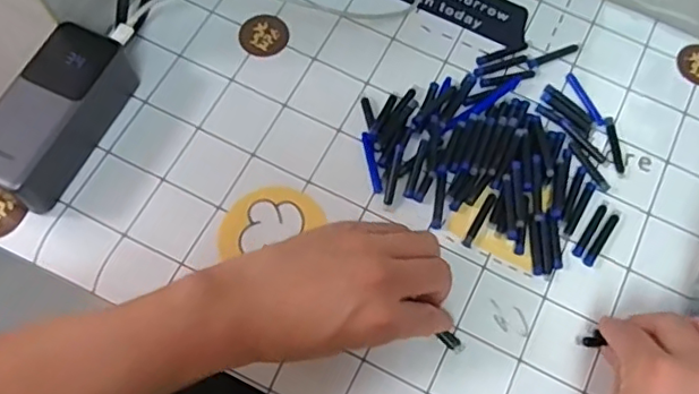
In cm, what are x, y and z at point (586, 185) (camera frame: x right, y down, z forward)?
(18.3, -0.9, 49.4)

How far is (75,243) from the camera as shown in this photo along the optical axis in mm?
481

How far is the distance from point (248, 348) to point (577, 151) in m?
0.297

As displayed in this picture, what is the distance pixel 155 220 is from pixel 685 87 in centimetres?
44.0

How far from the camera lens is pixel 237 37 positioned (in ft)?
1.772

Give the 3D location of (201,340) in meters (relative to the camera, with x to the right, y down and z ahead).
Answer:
(-0.081, 0.079, 0.364)

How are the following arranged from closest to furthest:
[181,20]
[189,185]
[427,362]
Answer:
[427,362] → [189,185] → [181,20]

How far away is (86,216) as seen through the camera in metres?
0.485

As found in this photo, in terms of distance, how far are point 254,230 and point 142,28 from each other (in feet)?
0.652

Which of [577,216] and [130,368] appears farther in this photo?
[577,216]

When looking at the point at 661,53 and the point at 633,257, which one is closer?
the point at 633,257

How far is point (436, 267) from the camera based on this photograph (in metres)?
0.399

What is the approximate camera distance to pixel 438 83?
0.526m

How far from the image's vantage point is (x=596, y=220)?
0.484 m

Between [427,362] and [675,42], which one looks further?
[675,42]

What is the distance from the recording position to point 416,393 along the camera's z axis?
0.440 metres

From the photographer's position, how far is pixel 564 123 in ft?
1.671

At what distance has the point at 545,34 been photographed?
1.805ft

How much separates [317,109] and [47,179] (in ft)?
0.656

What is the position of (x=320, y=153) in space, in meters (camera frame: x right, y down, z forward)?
(-0.022, -0.034, 0.502)

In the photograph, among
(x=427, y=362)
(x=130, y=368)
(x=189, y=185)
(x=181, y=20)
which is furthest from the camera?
(x=181, y=20)

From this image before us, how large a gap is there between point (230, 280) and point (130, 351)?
63mm

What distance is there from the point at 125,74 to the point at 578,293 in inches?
14.68
